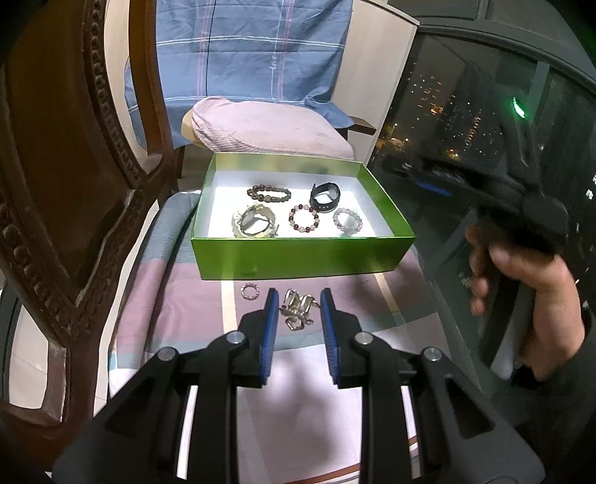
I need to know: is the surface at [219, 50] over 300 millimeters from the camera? Yes.
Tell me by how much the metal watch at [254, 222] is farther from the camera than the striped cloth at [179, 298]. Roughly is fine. 106 millimeters.
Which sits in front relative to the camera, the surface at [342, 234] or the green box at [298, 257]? The green box at [298, 257].
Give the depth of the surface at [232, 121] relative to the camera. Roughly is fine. 439 millimeters.
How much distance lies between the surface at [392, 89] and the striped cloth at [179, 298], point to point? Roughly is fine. 1290 millimeters.
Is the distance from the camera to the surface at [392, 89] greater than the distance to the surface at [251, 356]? Yes.
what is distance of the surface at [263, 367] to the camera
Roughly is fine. 64 millimeters.
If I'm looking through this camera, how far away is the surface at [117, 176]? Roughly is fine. 174 millimeters.
